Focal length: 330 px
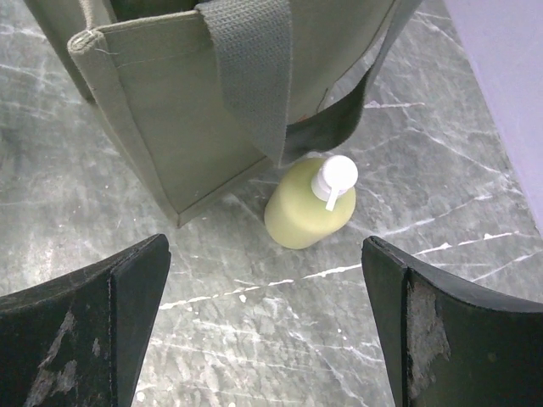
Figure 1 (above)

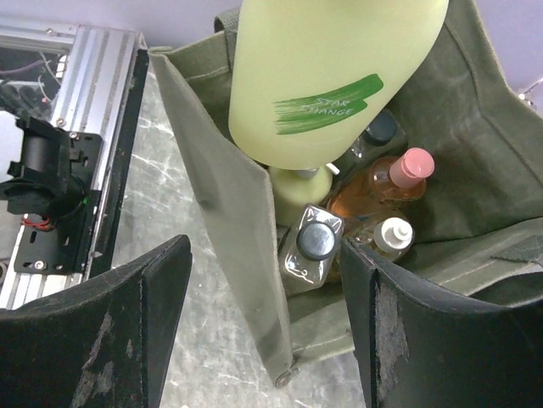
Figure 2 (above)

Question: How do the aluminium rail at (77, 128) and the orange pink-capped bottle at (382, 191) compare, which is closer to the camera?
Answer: the orange pink-capped bottle

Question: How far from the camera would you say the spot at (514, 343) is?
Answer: around 0.049 meters

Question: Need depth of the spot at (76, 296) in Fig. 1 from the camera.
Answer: around 0.078 meters

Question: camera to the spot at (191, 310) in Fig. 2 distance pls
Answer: around 0.433 meters

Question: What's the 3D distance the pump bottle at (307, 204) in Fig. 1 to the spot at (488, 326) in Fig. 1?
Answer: around 0.239 meters

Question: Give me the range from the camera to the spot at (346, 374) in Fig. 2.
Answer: around 0.434 meters

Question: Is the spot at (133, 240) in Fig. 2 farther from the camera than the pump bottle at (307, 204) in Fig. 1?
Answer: yes

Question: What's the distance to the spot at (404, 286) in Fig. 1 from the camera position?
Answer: around 0.103 meters

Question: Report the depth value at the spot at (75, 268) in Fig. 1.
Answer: around 0.364 meters

